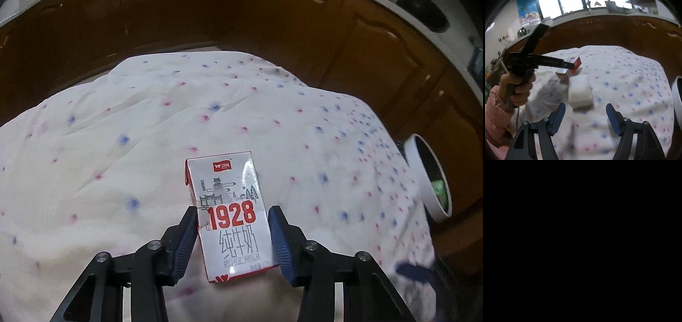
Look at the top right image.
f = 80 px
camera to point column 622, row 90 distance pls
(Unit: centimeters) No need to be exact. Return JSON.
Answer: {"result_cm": 17}
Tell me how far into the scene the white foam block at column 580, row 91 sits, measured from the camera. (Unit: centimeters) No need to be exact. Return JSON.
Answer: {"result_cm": 16}
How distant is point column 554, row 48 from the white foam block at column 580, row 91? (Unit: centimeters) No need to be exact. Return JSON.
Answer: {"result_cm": 147}
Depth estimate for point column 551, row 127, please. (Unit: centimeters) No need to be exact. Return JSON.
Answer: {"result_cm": 7}
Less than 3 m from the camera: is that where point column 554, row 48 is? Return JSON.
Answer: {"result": true}
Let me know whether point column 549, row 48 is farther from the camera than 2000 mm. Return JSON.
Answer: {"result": false}
